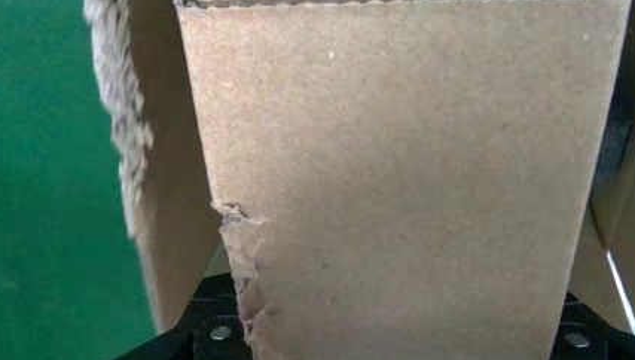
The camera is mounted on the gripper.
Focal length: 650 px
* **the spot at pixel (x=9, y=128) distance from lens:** 1.27 metres
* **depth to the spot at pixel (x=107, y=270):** 1.40 metres
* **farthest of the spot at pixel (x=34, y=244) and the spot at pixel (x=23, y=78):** The spot at pixel (x=34, y=244)
